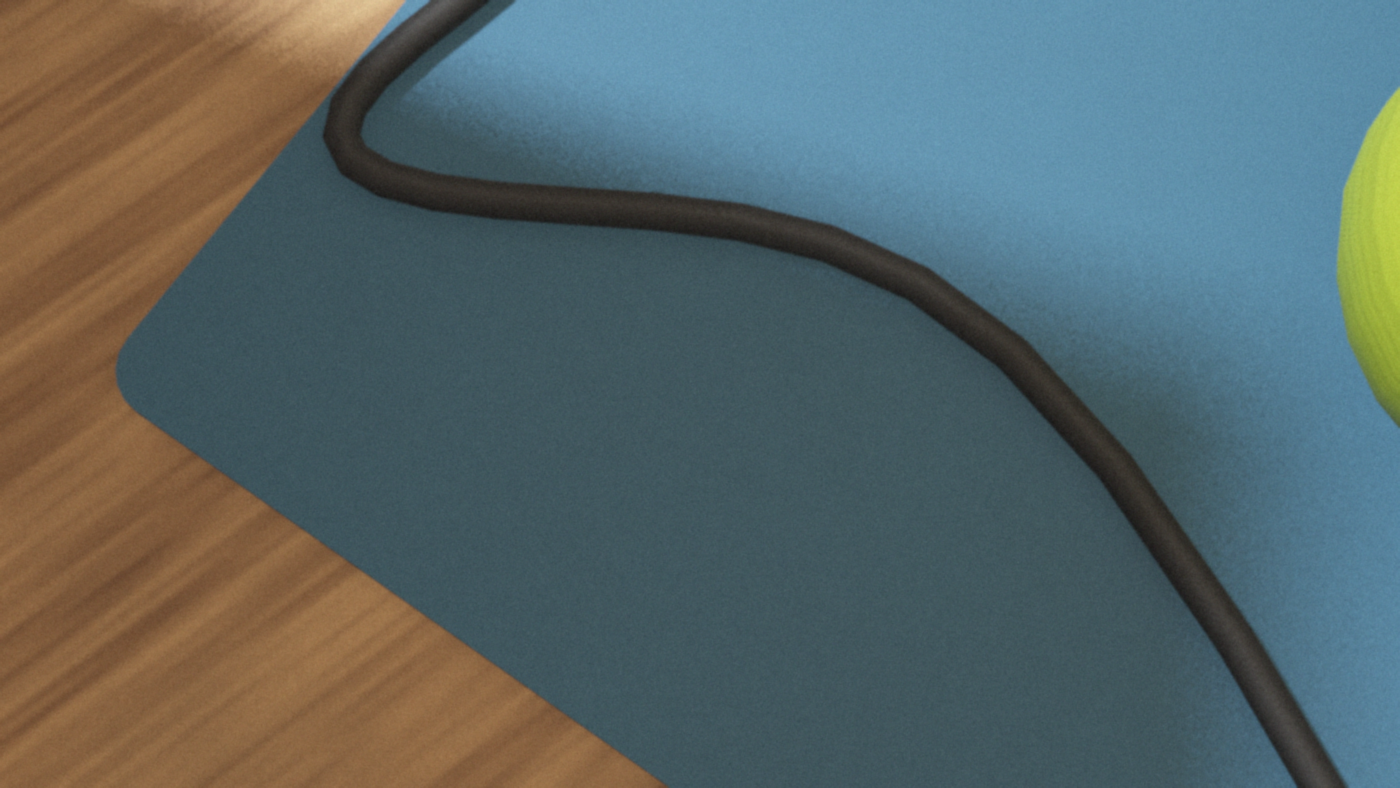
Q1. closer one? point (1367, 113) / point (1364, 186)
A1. That's point (1364, 186).

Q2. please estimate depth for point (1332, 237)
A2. Around 367 mm.

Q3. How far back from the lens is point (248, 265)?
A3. Roughly 364 mm.

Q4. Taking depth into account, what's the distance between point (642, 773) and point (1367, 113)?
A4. About 159 mm, straight-line.

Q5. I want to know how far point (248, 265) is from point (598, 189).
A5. 57 mm

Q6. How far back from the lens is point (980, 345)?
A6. Looks like 356 mm.

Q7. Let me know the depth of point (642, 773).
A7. Looks like 341 mm.

